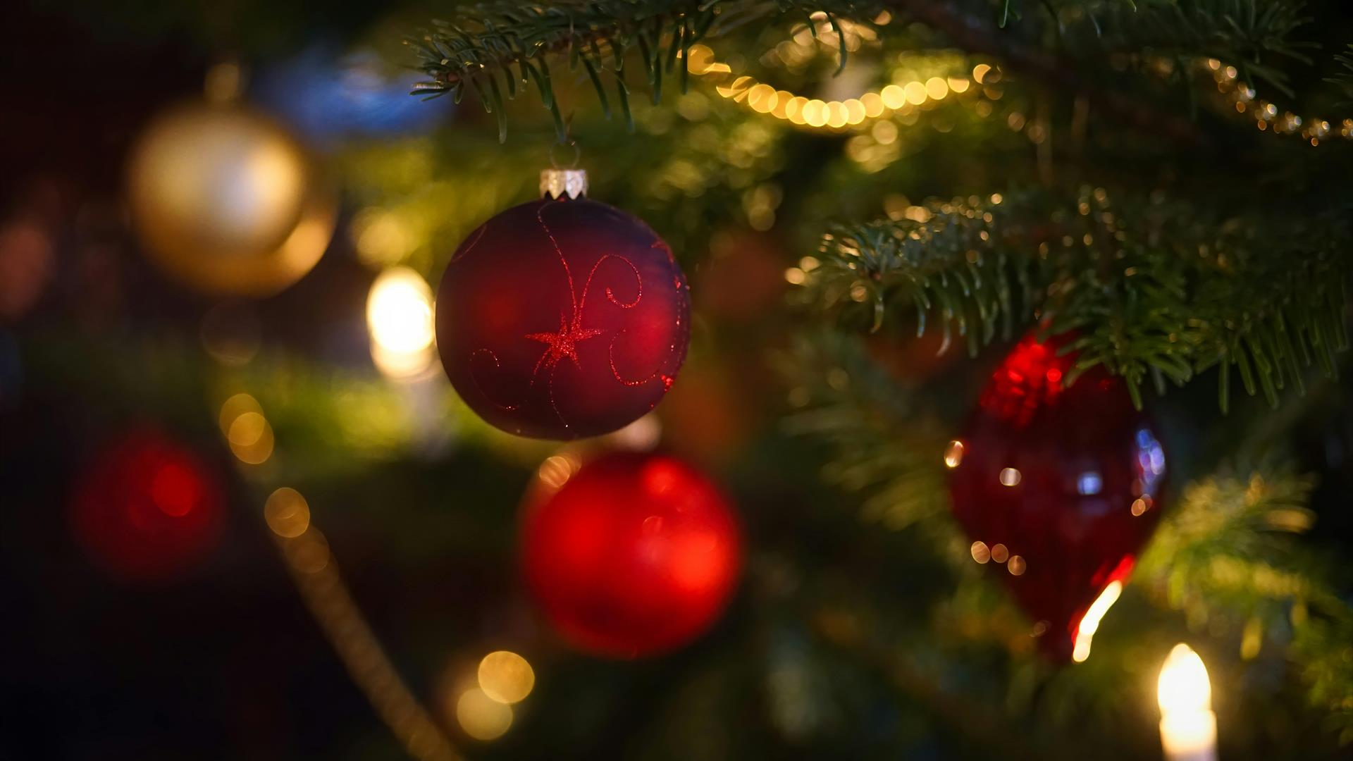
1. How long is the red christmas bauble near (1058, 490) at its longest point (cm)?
9.5
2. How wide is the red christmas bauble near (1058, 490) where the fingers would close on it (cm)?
6.4
